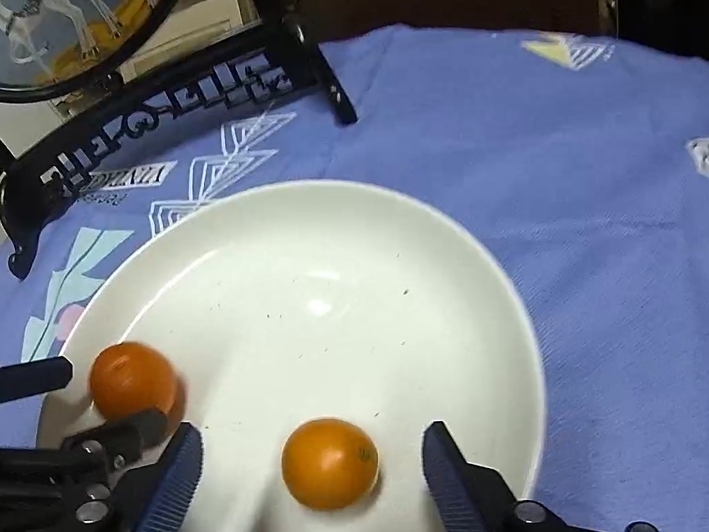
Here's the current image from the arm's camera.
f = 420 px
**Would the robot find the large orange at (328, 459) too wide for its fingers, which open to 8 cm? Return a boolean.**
false

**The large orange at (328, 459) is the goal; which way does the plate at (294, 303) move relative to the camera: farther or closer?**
closer

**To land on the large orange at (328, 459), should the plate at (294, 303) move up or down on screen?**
down

